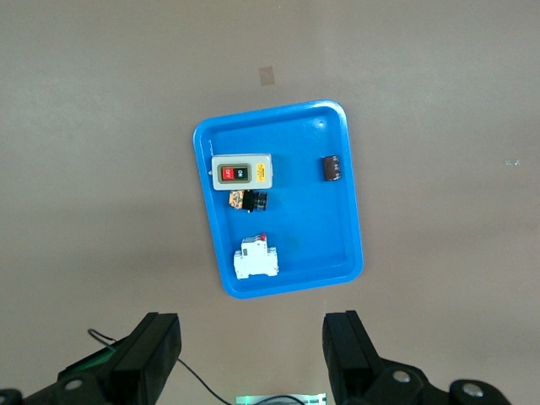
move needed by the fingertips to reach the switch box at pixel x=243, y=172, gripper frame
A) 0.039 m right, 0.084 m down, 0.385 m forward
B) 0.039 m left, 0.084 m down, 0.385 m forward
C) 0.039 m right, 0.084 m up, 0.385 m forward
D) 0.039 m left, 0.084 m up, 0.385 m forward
D
